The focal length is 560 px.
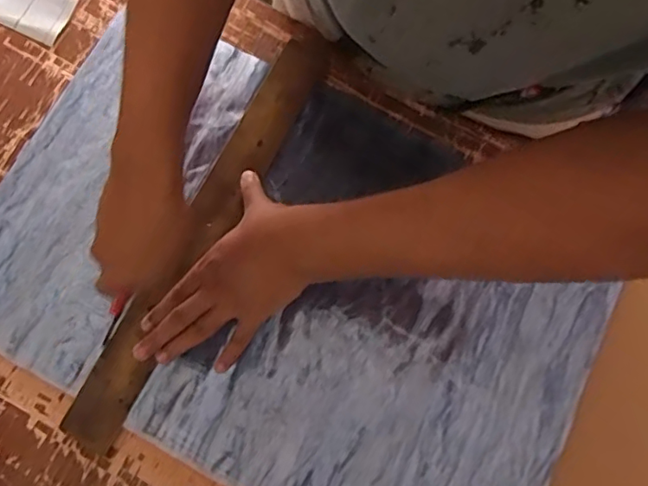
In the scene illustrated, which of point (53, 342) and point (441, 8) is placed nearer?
point (441, 8)

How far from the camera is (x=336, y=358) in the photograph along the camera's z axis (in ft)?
1.712

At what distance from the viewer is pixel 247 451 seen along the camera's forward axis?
0.489 m

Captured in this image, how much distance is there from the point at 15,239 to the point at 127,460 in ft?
0.751

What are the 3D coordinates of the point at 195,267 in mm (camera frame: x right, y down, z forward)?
(-114, 22, 478)

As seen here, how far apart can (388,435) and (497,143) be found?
310mm

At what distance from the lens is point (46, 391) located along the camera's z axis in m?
0.472

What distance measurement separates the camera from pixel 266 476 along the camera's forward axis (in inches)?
19.21

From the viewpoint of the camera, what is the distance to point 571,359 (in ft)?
1.831

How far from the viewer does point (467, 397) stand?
1.747ft

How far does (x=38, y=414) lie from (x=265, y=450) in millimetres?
206

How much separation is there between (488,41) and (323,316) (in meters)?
0.276

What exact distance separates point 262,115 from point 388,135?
0.137 metres

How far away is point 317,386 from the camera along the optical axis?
0.514 metres

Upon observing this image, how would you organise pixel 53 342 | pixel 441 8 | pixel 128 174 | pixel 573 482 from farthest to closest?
pixel 573 482 > pixel 53 342 > pixel 128 174 > pixel 441 8

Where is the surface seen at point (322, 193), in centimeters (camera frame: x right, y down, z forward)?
(-0.5, -5.0, 56.6)

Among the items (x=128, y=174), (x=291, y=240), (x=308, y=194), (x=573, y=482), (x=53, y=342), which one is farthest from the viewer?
(x=573, y=482)

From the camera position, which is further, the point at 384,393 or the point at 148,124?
the point at 384,393

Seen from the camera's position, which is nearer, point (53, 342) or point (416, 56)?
point (416, 56)

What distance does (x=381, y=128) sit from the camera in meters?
0.603

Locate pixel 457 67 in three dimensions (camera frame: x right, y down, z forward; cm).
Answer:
(8.5, -11.7, 39.5)

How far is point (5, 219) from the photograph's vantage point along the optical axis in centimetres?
48.8

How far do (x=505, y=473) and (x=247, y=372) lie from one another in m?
0.239
